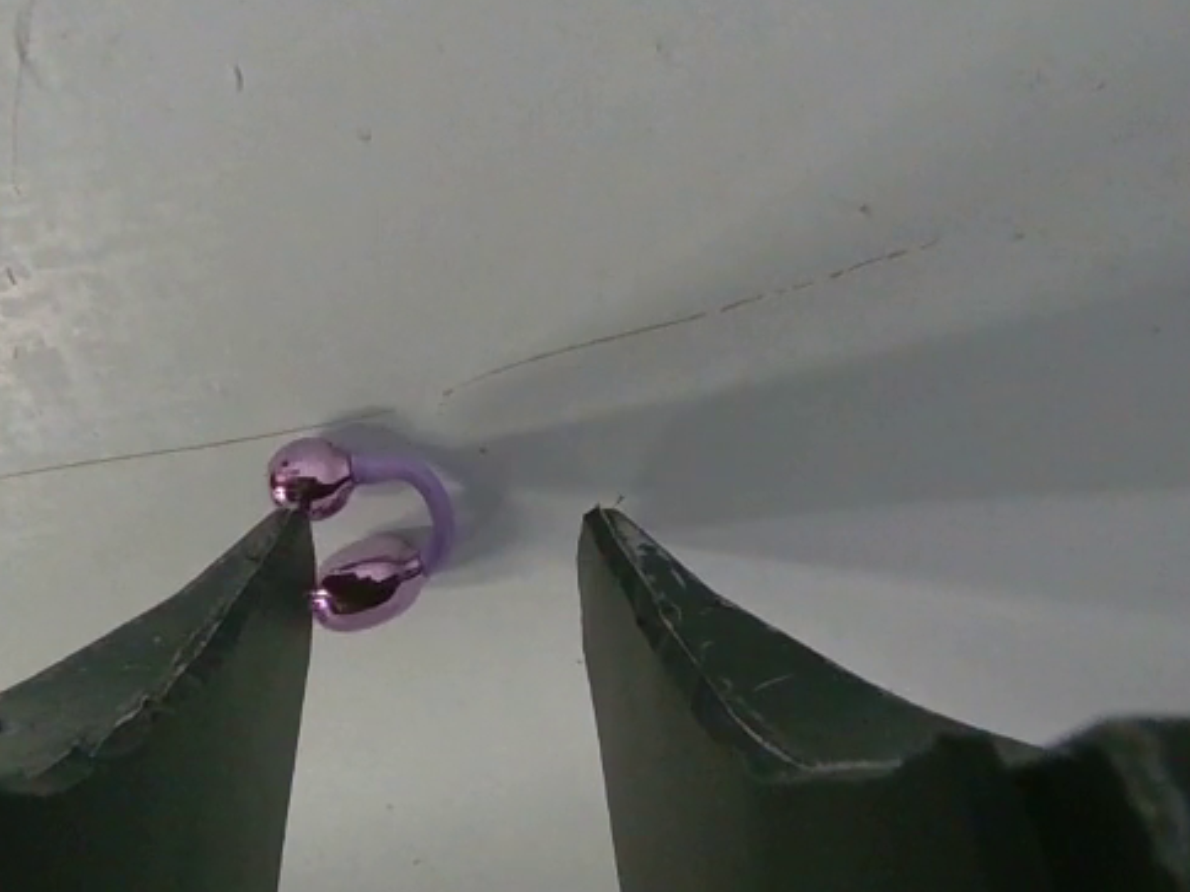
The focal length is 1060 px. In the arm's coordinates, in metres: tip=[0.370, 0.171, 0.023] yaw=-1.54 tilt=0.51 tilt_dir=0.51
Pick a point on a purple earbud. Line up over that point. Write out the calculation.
Purple earbud: pixel (372, 576)
Spot straight below the gripper: (462, 493)
Error right in the picture ≈ -0.015 m
Error up in the picture ≈ -0.017 m
Picture right, in the arm's axes = (cos(yaw), sin(yaw)) = (cos(-1.54), sin(-1.54)) = (0.031, -1.000)
Picture up, in the arm's axes = (-sin(yaw), cos(yaw)) = (1.000, 0.031)
Move = error right · picture right + error up · picture up = -0.015 · (0.031, -1.000) + (-0.017) · (1.000, 0.031) = (-0.017, 0.014) m
New position = tip + move = (0.370, 0.171) + (-0.017, 0.014) = (0.353, 0.185) m
Distance to move = √((-0.017)² + 0.014²) = 0.022 m
Lined up before the move (within 0.02 m)? 0.022 ≥ 0.02, so no
